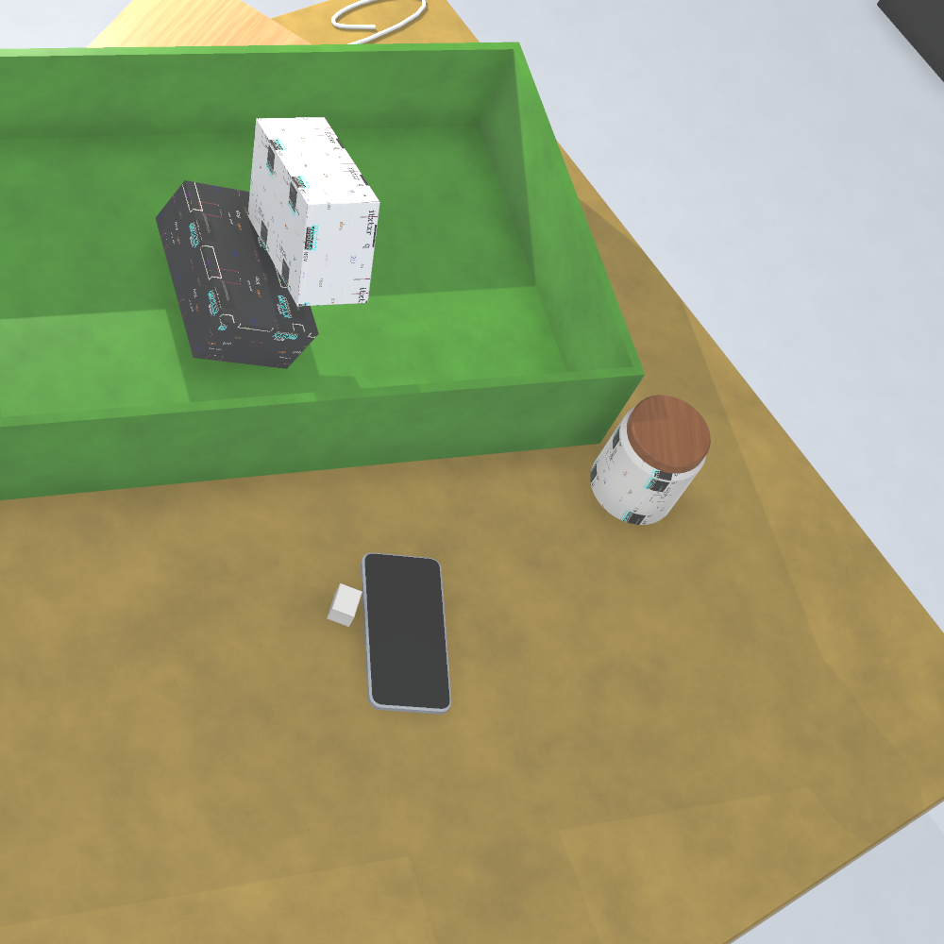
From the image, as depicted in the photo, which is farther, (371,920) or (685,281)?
(685,281)

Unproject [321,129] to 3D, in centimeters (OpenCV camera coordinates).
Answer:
(-13.6, -30.9, 200.4)

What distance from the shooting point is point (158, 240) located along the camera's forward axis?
2098 millimetres

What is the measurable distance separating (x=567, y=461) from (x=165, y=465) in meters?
0.400

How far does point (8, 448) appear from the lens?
1.833 m

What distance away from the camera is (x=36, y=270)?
6.682 feet

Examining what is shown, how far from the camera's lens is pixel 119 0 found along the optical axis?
3304mm

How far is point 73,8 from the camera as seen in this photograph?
3.268 metres

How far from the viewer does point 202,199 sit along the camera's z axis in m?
2.034

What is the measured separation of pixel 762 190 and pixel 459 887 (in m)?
1.901

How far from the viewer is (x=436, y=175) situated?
2.249 meters

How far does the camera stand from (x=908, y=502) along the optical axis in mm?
3257

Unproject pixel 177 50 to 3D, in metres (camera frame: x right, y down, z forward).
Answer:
(-0.275, -0.394, 2.073)

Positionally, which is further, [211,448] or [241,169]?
[241,169]

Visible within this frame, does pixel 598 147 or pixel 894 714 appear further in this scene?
pixel 598 147

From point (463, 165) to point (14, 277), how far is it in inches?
19.44

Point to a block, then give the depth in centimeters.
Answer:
[345,605], 192.8 centimeters

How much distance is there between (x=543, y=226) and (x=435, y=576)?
1.318ft

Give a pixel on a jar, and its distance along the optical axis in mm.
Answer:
[650, 460], 2012 mm
